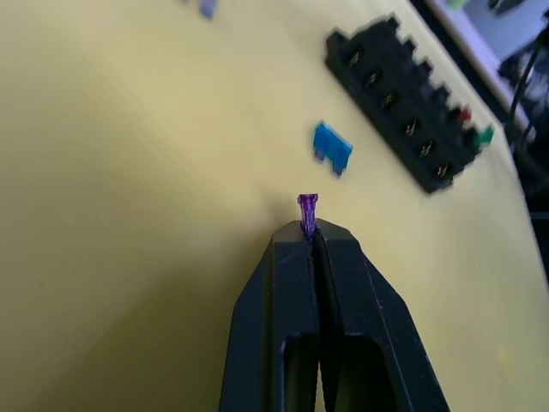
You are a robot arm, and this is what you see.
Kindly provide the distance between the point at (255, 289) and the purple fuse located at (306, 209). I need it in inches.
I get 1.4 in.
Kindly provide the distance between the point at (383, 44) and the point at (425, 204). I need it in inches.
I get 3.7 in.
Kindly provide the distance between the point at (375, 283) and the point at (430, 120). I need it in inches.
I get 5.9 in.
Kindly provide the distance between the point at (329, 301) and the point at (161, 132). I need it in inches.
I get 2.6 in.
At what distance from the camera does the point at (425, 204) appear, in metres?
The depth is 0.202 m.
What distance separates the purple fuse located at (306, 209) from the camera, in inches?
Approximately 3.7 in.
